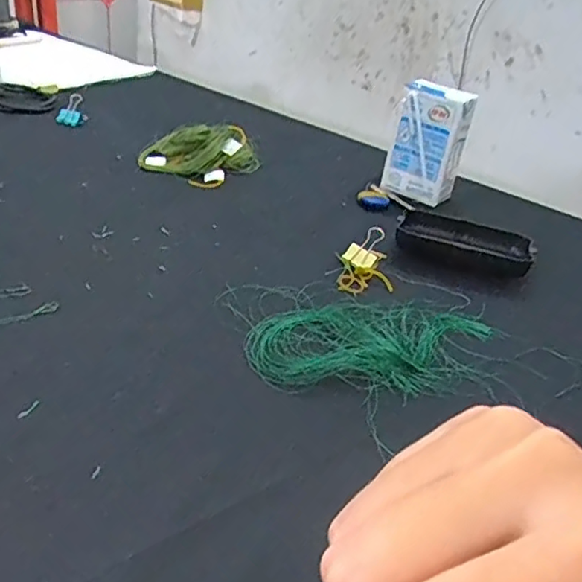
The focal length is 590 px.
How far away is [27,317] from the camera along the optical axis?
0.379 m

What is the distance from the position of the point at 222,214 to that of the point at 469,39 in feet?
2.713

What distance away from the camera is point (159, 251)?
0.463 m

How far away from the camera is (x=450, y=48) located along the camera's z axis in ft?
3.821

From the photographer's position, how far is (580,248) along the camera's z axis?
56.6cm

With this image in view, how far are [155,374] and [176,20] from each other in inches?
59.44

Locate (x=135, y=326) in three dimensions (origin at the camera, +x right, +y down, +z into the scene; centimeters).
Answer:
(-10.1, 2.3, 38.4)

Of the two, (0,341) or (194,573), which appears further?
(0,341)

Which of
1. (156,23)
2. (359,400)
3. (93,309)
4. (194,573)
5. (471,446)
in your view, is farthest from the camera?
(156,23)

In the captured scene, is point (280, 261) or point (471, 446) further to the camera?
point (280, 261)

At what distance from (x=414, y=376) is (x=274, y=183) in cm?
28.4

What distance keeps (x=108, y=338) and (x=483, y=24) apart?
1000 millimetres

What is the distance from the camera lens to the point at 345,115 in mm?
1473

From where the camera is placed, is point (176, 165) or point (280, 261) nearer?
point (280, 261)

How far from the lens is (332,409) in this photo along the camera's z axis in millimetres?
340

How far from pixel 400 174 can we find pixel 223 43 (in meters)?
1.229

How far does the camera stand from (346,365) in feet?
1.196

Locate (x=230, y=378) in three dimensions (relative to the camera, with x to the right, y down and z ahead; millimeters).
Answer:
(-36, 52, 355)

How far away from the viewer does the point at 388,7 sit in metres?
1.244

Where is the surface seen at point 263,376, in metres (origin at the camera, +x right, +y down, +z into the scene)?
(-0.017, 0.052, 0.362)

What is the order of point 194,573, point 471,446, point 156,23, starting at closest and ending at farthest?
point 471,446 → point 194,573 → point 156,23

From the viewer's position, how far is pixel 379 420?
33.6 cm

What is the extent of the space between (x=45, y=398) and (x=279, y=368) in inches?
5.29
